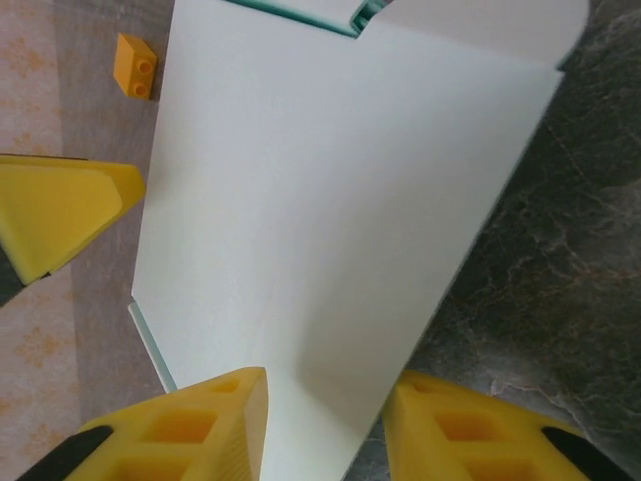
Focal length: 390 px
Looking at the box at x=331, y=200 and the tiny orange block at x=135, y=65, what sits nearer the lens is the box.
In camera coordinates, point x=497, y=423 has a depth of 7 centimeters.
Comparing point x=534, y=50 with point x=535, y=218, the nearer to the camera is point x=534, y=50.
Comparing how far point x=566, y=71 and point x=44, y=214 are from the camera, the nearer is point x=566, y=71.
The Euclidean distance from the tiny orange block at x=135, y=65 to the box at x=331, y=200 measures 24 centimeters.
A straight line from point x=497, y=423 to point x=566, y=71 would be 8 centimeters long.
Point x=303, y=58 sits 10 centimeters from the camera.
